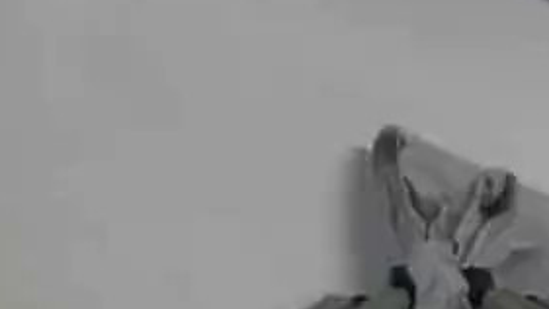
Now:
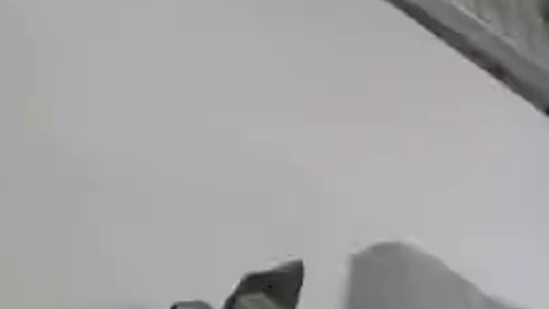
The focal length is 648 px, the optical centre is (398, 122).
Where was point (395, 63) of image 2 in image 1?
[472, 3]
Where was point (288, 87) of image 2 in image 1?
[354, 11]
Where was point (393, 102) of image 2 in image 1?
[469, 28]
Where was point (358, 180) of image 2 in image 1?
[428, 77]
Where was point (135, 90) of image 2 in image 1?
[200, 2]
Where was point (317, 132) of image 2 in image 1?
[384, 41]
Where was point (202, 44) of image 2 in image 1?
out of view
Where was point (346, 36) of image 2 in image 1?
out of view
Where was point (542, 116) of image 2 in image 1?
out of view
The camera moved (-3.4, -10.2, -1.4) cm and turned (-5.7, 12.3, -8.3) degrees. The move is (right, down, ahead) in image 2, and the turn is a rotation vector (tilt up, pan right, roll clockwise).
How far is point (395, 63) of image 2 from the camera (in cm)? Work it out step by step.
In image 1: (472, 3)
Lens distortion: small
Corrected for the turn = (472, 3) rotated by (5.7, -12.3, 8.3) degrees = (354, -62)
Disparity in y = -62 - 63 = -125 px
Pixels from centre = -62 - 122 = -184 px
Depth = (focal length * move down - pixels from centre * move ahead) / disparity = (648 * (-10.2) - (-184) * (-1.4)) / (-125) = (-6609.6 - 257.6) / (-125) = -6867.2 / (-125) = 54.9 cm
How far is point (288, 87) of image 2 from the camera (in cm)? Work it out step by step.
In image 1: (354, 11)
Lens distortion: small
Corrected for the turn = (354, 11) rotated by (5.7, -12.3, 8.3) degrees = (230, -78)
Disparity in y = -78 - 87 = -165 px
Pixels from centre = -78 - 122 = -200 px
Depth = (focal length * move down - pixels from centre * move ahead) / disparity = (648 * (-10.2) - (-200) * (-1.4)) / (-165) = (-6609.6 - 280) / (-165) = -6889.6 / (-165) = 41.8 cm
